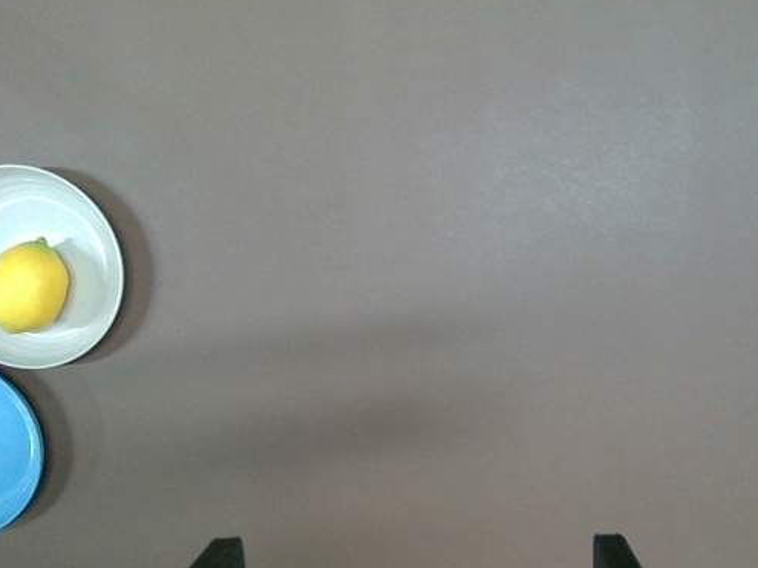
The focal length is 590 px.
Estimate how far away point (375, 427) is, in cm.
60.4
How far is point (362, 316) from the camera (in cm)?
59.0
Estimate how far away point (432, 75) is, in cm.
55.8
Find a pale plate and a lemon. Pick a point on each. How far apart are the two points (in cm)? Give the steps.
Pale plate: pixel (19, 204), depth ≈ 57.2 cm
Lemon: pixel (25, 287), depth ≈ 53.8 cm
Difference in the image plane ≈ 8.9 cm
Depth difference = 57.2 − 53.8 = 3.4 cm
Straight-line distance = √(difference in the image plane² + depth difference²) = √(8.9² + 3.4²) = 9.5 cm
